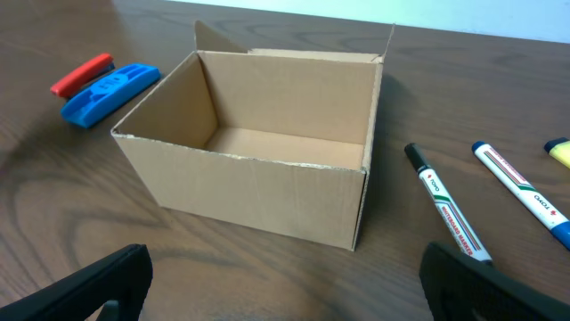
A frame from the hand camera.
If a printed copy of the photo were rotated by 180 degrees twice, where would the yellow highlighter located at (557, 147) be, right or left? right
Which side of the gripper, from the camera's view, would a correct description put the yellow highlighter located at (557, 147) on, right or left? right
